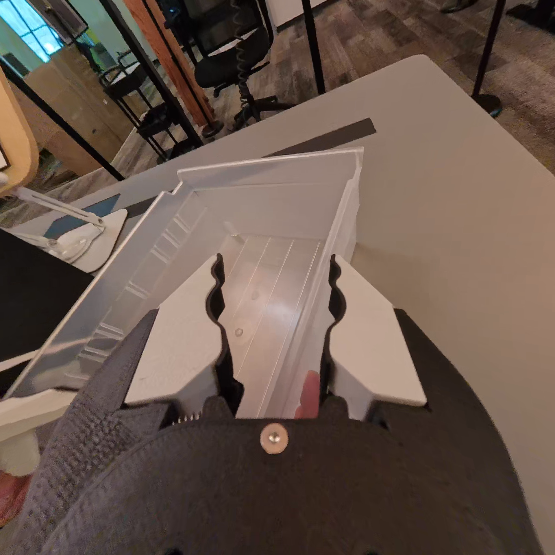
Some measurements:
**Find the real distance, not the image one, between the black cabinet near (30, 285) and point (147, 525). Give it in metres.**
Just about 0.375 metres.

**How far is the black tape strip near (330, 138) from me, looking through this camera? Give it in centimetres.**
It's about 37.7 centimetres away.

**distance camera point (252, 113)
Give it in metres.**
That's 1.776 metres.

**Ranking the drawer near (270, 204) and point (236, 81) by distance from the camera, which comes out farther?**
Probably point (236, 81).

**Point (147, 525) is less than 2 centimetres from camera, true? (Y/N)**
N

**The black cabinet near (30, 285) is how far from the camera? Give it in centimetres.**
It's 28.5 centimetres away.

